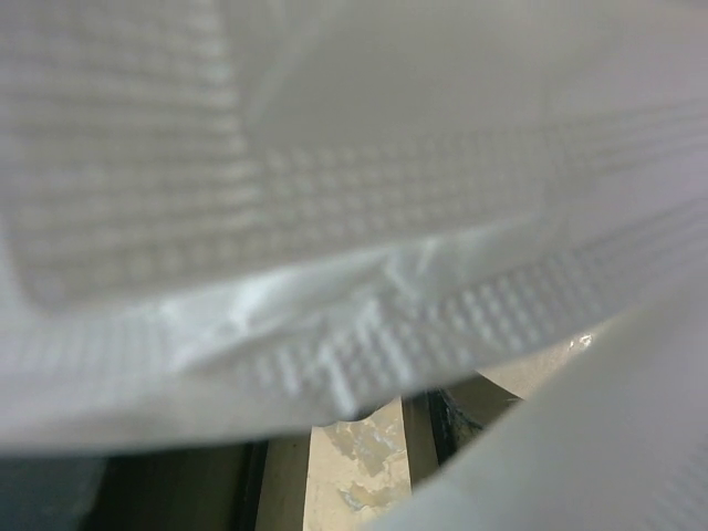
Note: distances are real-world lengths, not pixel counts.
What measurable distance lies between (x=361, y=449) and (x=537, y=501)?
0.288m

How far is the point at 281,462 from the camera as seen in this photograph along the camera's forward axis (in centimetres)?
7.7

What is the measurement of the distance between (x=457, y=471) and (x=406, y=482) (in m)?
0.255

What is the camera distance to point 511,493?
48 mm

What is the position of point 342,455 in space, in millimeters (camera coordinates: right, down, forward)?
(-15, 137, 324)

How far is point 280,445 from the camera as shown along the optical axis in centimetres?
7.7

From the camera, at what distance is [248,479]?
0.057 meters

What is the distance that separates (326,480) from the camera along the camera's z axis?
33.9 cm

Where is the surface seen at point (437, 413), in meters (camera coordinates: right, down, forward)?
(0.012, 0.023, 0.072)

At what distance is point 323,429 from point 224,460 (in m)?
0.300

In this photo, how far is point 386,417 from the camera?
0.954ft

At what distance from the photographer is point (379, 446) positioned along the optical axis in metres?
0.298

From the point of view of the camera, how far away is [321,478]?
1.127 ft

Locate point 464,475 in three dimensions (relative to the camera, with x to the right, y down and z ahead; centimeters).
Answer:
(1.4, 2.7, 5.8)

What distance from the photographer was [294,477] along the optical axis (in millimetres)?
91
